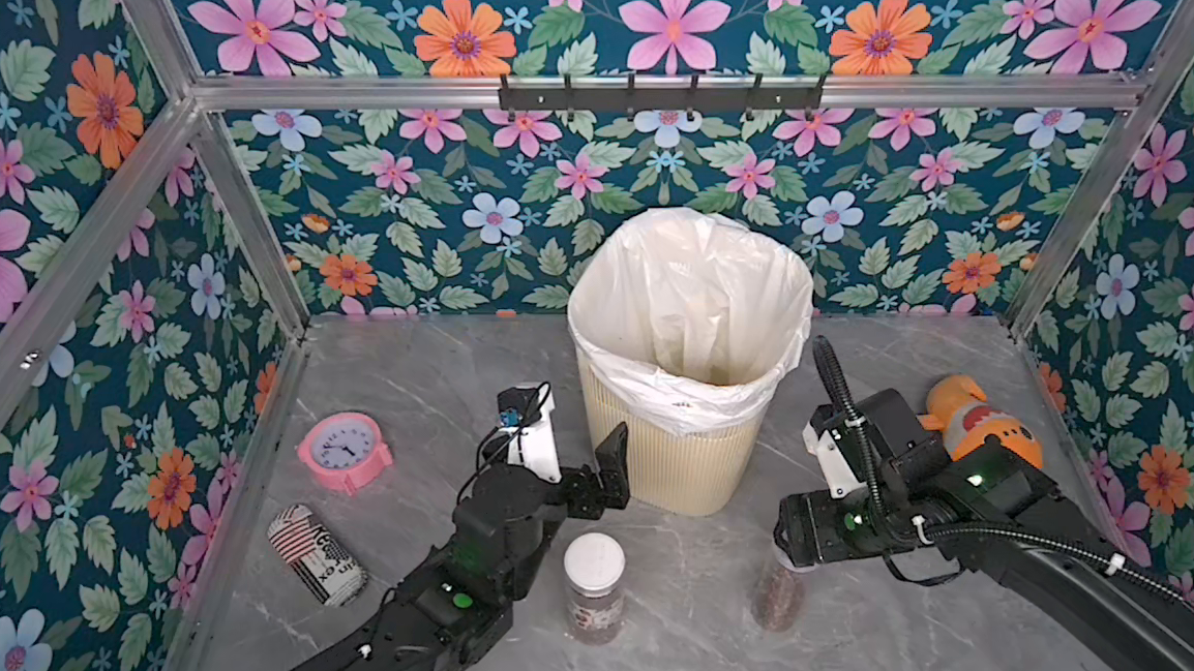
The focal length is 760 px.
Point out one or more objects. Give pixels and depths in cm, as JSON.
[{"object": "black hook rail", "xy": [568, 97], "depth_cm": 93.8}, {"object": "white plastic bin liner", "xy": [700, 317], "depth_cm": 98.7}]
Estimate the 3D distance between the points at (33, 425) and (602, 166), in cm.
71.7
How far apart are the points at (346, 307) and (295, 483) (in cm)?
33.2
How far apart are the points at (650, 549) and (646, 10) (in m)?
0.66
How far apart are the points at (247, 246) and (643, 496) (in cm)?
68.7
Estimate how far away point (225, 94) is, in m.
0.93
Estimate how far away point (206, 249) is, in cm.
102.9
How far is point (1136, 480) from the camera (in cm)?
101.1
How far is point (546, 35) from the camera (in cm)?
90.7
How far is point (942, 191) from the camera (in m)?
1.09
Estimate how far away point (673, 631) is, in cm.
90.5
